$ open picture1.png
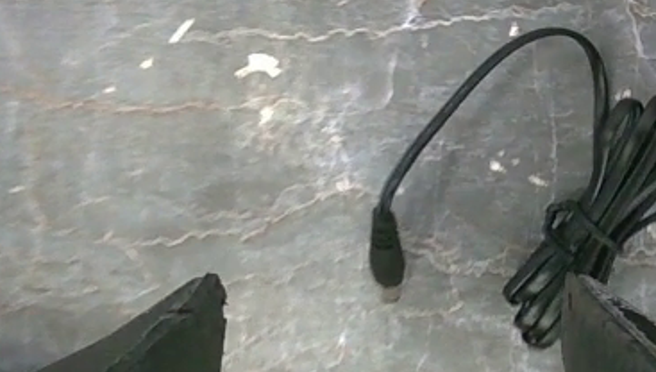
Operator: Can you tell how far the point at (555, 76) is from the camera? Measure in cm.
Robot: ~18.1cm
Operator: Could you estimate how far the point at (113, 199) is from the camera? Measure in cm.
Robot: ~21.6cm
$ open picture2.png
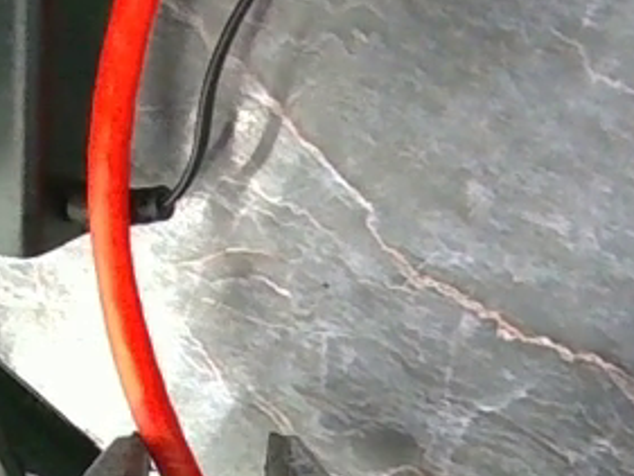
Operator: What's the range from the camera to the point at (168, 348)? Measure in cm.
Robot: ~16.1cm
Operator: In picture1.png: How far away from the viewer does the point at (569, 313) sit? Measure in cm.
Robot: ~13.7cm
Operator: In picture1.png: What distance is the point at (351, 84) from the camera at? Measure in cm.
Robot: ~19.4cm
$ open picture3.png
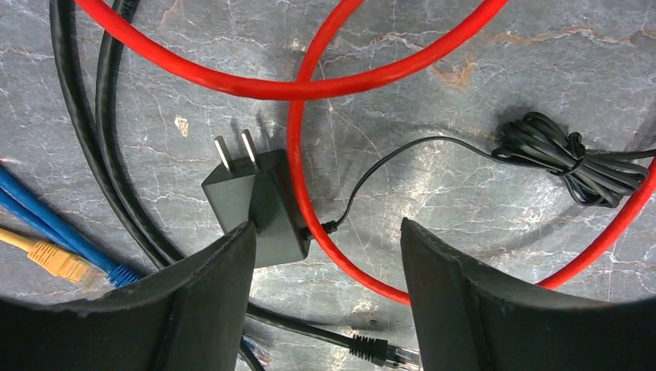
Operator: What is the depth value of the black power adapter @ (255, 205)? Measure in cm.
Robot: ~14.7cm
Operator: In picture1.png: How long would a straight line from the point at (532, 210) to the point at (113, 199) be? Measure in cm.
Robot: ~11.2cm
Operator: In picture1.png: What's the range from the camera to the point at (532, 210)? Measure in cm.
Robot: ~18.8cm
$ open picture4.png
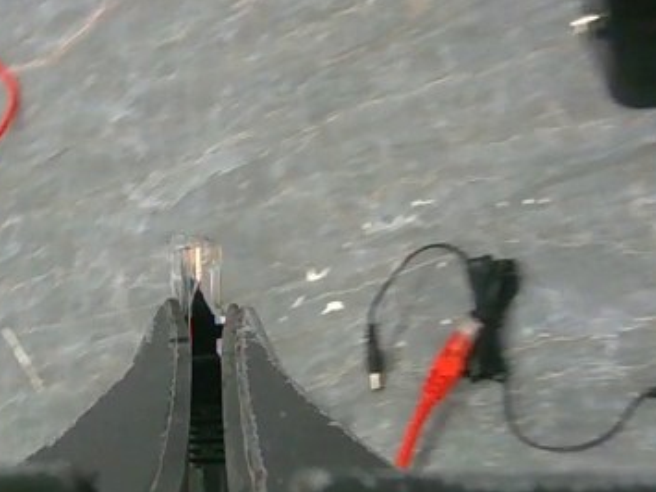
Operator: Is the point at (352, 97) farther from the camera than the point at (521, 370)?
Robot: yes
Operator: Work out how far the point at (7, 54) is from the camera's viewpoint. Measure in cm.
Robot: ~70.6cm
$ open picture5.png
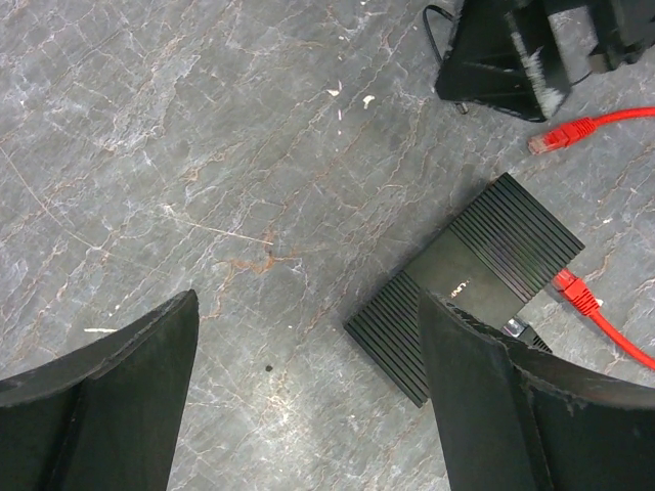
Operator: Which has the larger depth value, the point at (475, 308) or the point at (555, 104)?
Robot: the point at (475, 308)
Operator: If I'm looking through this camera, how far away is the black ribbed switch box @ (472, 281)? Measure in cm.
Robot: ~26.8cm
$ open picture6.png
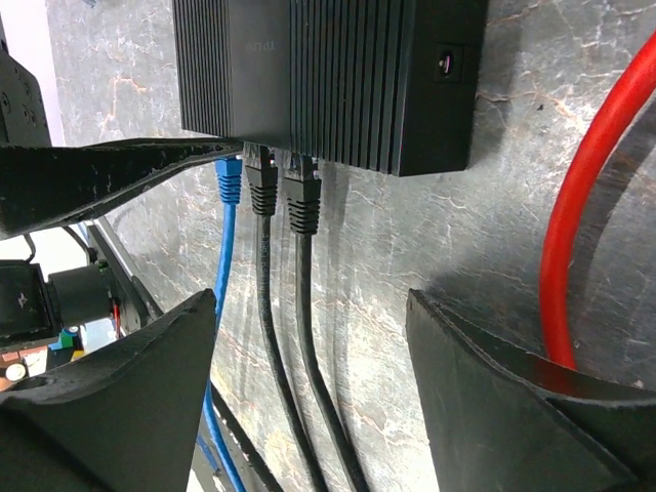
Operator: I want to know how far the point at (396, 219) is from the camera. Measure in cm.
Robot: ~15.3cm
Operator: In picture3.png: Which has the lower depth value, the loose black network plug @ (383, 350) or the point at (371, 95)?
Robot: the point at (371, 95)
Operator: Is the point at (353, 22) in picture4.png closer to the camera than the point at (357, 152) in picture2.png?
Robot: no
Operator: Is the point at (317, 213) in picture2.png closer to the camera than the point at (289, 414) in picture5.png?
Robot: yes
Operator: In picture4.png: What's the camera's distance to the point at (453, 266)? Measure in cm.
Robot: ~43.6cm
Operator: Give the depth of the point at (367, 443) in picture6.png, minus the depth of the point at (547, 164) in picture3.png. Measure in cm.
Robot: 4.9cm
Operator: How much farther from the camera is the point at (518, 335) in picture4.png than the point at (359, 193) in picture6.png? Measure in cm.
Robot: 24.1cm
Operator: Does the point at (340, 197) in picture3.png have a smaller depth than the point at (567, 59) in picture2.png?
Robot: no
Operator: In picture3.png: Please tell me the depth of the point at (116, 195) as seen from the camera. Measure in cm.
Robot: ~17.2cm
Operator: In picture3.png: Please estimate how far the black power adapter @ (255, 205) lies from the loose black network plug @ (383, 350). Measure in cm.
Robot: ~12.7cm
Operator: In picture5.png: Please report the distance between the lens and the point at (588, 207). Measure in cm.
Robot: ~29.7cm
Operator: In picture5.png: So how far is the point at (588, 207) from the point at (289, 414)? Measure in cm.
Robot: ~24.1cm
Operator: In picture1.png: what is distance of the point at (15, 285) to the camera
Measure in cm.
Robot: ~22.9cm
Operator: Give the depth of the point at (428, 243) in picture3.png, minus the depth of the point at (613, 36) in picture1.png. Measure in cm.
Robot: -6.2cm
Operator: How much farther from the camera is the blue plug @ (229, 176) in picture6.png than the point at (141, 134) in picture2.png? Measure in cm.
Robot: 5.4cm
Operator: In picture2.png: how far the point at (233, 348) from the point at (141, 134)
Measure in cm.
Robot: ~3.7cm
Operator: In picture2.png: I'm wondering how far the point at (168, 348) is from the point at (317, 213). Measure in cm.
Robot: ~3.6cm
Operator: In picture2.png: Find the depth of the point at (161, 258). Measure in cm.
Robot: ~15.8cm
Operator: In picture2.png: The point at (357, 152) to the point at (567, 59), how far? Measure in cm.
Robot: ~3.0cm
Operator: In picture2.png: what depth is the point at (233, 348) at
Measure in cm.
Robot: ~15.7cm
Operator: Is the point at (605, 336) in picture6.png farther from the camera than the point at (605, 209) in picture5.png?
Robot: no
